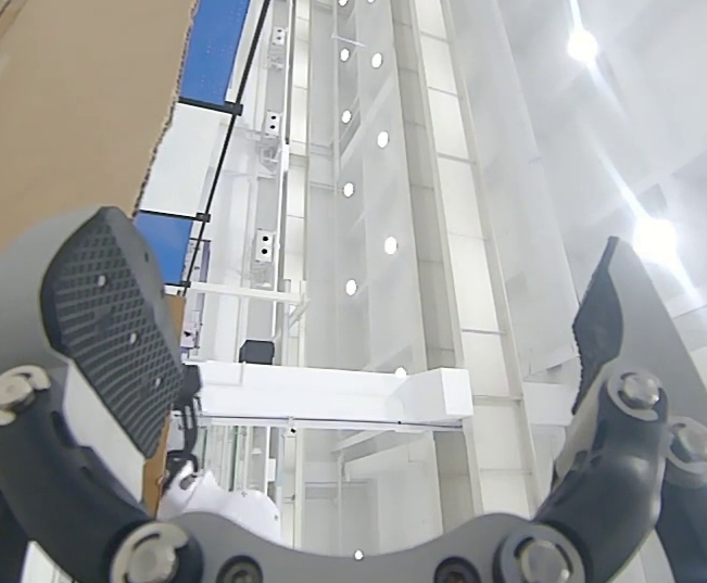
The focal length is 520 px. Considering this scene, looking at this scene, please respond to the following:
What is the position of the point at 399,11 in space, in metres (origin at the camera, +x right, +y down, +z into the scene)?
(0.660, -3.984, 6.935)

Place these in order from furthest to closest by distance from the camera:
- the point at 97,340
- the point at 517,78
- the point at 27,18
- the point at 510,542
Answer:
the point at 517,78 > the point at 27,18 > the point at 97,340 > the point at 510,542

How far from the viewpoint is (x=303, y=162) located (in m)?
7.589

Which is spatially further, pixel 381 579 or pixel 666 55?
pixel 666 55

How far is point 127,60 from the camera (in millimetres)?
194

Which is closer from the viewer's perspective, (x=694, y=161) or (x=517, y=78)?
(x=694, y=161)

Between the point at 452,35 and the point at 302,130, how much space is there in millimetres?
2539

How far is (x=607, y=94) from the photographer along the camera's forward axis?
4.674 metres

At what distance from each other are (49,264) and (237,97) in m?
3.351

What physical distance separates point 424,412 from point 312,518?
7.066ft

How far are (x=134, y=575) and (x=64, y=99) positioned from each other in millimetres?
193

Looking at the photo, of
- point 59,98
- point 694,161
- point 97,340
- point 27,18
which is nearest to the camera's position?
point 97,340

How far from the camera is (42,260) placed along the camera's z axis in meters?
0.095

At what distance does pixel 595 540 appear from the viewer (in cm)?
6.8

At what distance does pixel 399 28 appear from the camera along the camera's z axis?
689.7cm

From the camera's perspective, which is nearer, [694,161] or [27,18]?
[27,18]

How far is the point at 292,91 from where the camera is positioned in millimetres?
7493

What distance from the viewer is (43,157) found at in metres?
0.179

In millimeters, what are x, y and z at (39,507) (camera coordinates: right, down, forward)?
(-42, 29, 73)

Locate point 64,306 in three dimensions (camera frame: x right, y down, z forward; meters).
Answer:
(-0.054, 0.003, 0.096)

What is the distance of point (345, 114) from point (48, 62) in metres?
7.847

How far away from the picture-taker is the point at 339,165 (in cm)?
763.6

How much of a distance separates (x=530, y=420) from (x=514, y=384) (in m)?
0.430
